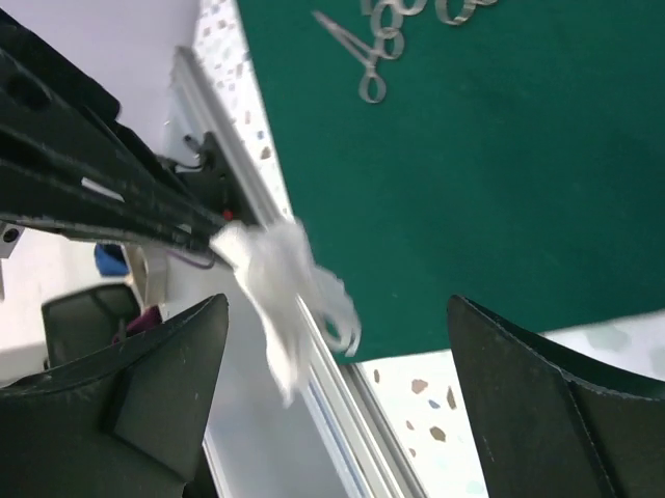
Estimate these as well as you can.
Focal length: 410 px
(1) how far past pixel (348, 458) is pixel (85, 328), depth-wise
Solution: Estimated 1.74 metres.
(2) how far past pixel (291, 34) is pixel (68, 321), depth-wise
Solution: Estimated 1.77 metres.
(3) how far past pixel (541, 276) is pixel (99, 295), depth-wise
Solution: Estimated 2.02 metres.
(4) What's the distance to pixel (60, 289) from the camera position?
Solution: 2.33 metres from the camera.
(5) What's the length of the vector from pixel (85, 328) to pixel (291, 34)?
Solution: 2.28 metres
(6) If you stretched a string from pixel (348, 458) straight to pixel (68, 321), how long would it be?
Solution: Somewhere around 2.29 metres.
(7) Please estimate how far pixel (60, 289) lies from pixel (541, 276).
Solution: My estimate is 2.72 metres.
